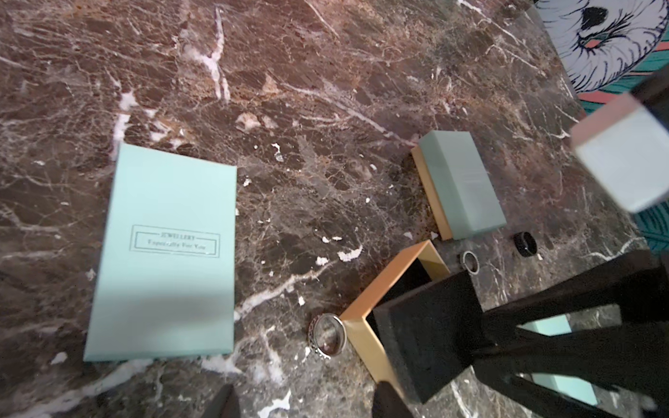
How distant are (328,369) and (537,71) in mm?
555

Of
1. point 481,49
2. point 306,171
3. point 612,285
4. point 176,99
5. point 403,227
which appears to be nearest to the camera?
point 612,285

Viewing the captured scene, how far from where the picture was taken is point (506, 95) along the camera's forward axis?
440mm

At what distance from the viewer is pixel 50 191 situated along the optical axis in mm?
130

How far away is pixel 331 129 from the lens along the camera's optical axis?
24.1 centimetres

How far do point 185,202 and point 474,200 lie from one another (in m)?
0.211

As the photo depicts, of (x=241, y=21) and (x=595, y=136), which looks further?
(x=241, y=21)

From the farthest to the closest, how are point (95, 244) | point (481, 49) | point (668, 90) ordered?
point (481, 49) > point (95, 244) > point (668, 90)

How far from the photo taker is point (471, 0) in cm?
49.0

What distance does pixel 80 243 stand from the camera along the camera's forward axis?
131mm

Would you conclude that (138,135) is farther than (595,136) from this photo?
Yes

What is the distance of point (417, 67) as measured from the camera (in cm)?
34.0

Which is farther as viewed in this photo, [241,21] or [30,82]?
[241,21]

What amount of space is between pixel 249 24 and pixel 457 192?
191 millimetres

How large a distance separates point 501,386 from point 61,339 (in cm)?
19.6

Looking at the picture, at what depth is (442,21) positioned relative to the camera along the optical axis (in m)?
0.413

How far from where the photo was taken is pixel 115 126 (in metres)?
0.155

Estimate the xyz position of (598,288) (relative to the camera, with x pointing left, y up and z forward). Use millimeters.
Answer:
(-120, -34, 160)

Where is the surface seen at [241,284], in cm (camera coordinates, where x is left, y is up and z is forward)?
(4.9, -3.7, 16.5)

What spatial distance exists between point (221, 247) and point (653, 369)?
159mm

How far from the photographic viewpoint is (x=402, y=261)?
8.49 inches

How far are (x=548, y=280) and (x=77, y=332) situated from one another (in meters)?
0.381

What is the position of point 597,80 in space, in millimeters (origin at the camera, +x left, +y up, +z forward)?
(-471, 217, 642)
